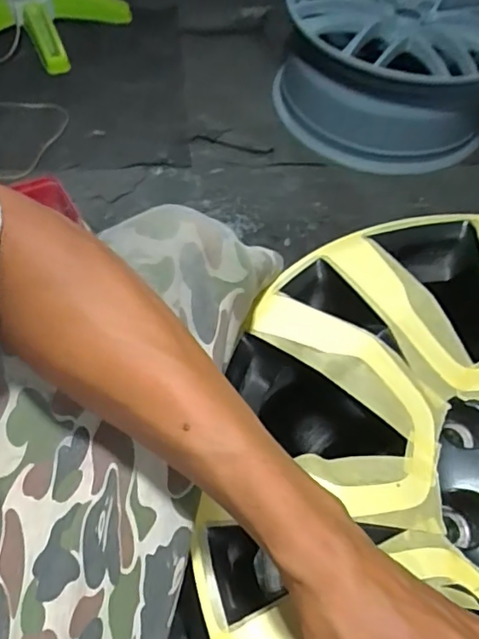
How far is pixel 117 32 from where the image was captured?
1.39 m

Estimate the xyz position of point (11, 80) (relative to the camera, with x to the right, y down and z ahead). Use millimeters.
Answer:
(-540, -565, 1258)

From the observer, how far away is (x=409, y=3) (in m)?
1.07

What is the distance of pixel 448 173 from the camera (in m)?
1.08

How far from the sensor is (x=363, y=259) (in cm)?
44.9

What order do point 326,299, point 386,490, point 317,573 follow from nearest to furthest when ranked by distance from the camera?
point 317,573 < point 386,490 < point 326,299

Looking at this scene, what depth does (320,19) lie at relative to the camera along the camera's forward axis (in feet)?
3.40

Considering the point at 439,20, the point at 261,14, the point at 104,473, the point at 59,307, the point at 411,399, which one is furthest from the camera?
the point at 261,14

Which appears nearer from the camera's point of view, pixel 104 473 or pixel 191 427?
pixel 191 427

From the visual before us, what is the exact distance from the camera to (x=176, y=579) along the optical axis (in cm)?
27.9

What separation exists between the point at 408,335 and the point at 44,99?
110.7 cm

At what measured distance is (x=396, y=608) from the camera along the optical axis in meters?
0.23

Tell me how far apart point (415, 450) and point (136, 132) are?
0.88 m

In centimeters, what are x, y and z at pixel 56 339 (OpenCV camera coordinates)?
(-9.1, 1.0, 26.2)

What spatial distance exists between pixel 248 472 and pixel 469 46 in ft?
3.44

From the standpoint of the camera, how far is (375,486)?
345 mm

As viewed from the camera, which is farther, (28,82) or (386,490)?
(28,82)

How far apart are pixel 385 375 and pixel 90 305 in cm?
22.4

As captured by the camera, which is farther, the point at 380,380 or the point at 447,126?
the point at 447,126

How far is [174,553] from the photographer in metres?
0.28

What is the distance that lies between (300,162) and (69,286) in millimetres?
914

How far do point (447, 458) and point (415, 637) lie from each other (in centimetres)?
17.4

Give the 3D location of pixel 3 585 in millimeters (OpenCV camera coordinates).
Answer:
(-126, 142, 274)
